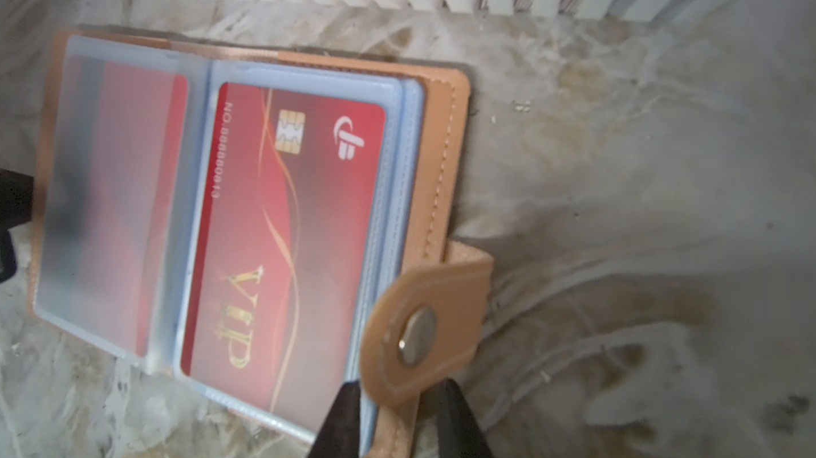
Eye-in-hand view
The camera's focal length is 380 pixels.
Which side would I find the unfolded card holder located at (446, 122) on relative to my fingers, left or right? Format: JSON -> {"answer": "right"}
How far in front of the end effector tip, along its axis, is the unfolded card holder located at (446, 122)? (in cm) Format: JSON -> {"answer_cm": 3}
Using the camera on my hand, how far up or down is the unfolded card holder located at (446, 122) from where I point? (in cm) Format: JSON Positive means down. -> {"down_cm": -6}
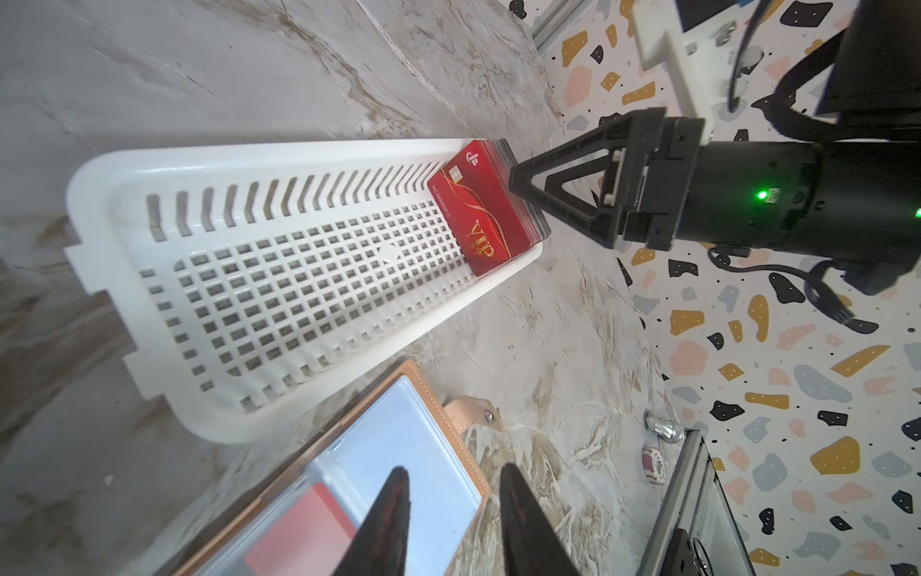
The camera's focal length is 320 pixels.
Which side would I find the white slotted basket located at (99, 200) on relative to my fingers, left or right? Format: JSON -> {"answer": "left"}
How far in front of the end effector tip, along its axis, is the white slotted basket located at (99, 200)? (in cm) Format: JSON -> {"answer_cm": 5}
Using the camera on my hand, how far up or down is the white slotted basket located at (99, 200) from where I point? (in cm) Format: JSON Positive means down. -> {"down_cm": -7}
